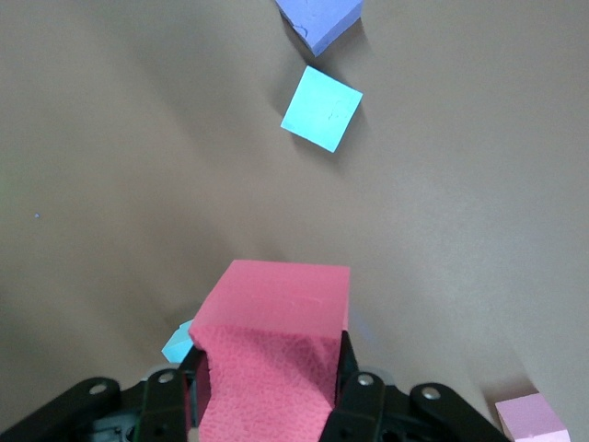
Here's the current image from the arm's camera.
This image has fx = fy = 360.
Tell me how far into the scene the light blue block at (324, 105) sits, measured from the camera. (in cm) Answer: 33.9 centimeters
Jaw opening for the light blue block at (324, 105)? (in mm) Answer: 58 millimeters
